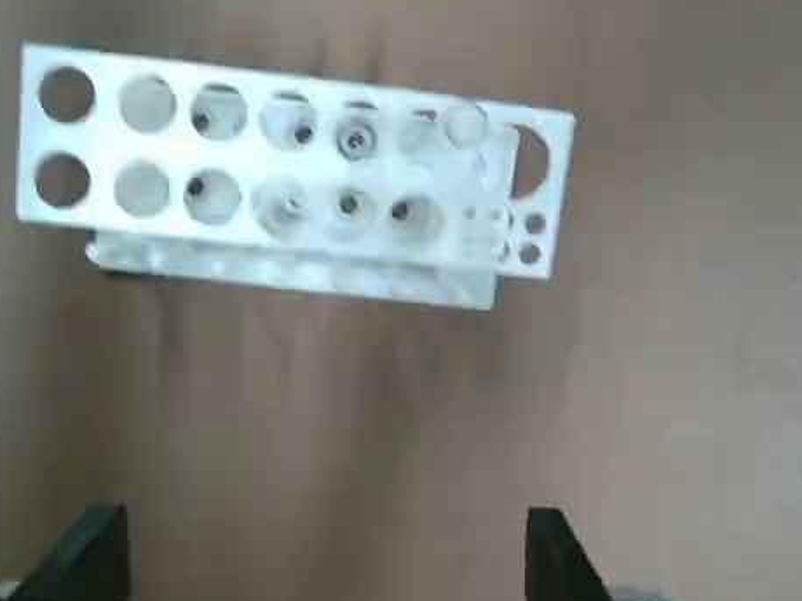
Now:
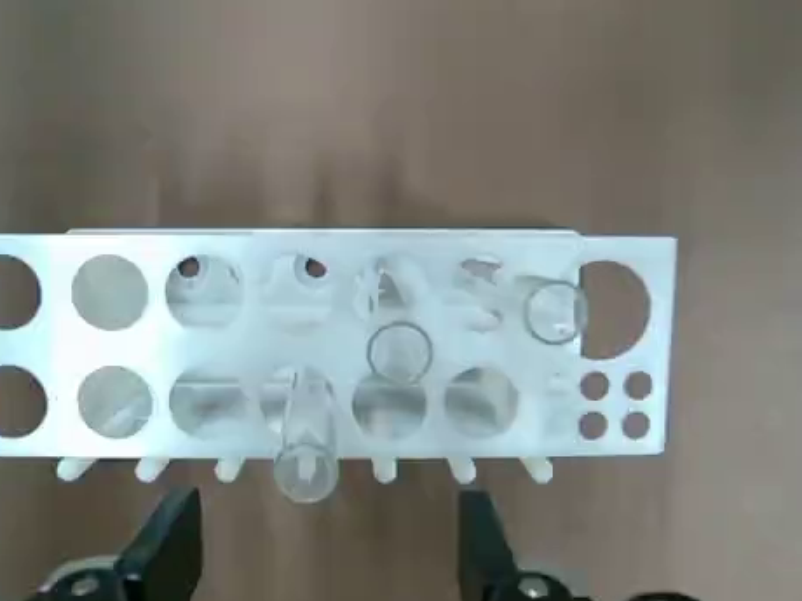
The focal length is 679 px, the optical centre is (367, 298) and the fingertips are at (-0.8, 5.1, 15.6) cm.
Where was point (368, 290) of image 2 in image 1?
[342, 125]
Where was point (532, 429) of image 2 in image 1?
[451, 248]
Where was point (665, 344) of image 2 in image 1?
[557, 194]
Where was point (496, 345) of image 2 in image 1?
[430, 178]
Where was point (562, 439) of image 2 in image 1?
[473, 259]
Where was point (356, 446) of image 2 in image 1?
[319, 242]
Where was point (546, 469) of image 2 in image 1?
[464, 292]
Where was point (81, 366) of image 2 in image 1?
[118, 156]
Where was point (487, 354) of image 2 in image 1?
[423, 184]
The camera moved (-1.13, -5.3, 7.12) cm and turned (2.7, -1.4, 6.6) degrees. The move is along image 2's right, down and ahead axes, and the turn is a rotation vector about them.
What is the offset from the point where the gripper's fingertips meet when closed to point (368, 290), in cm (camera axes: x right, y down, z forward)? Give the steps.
Match in image 1: (342, 125)
Lens distortion: small
Without the rotation = (342, 125) rotated by (-2.7, 1.4, -6.6) degrees = (341, 162)
Shift in y = 162 − 290 = -128 px
Pixels from centre = 162 − 298 = -136 px
Depth = (focal length × move down − pixels from centre × move ahead) ÷ shift = (679 × (-5.3) − (-136) × 7.12) ÷ (-128) = (-3598.7 − (-968.32)) ÷ (-128) = -2630.38 ÷ (-128) = 20.5 cm
Right of the camera = (x − centre x) × depth ÷ focal length = (368 − 367) × 20.5 ÷ 679 = 0.0 cm
Down from the camera = (y − centre y) × depth ÷ focal length = (290 − 298) × 20.5 ÷ 679 = -0.2 cm
Offset = (right, down, depth) − fingertips = (0.0, -0.2, 20.5) − (-0.8, 5.1, 15.6) = (0.8, -5.3, 4.9) cm
Would the fingertips close on that exact spot? no
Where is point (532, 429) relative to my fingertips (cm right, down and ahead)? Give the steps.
Match in image 1: (451, 248)
Lens distortion: small
Without the rotation = (451, 248) rotated by (-2.7, 1.4, -6.6) degrees = (463, 270)
Shift in y = 270 − 429 = -159 px
Pixels from centre = 270 − 298 = -28 px
Depth = (focal length × move down − pixels from centre × move ahead) ÷ shift = (679 × (-5.3) − (-28) × 7.12) ÷ (-159) = (-3598.7 − (-199.36)) ÷ (-159) = -3399.34 ÷ (-159) = 21.4 cm
Right of the camera = (x − centre x) × depth ÷ focal length = (532 − 367) × 21.4 ÷ 679 = 5.2 cm
Down from the camera = (y − centre y) × depth ÷ focal length = (429 − 298) × 21.4 ÷ 679 = 4.1 cm
Offset = (right, down, depth) − fingertips = (5.2, 4.1, 21.4) − (-0.8, 5.1, 15.6) = (6.0, -1.0, 5.8) cm
Would the fingertips close on that exact spot? no
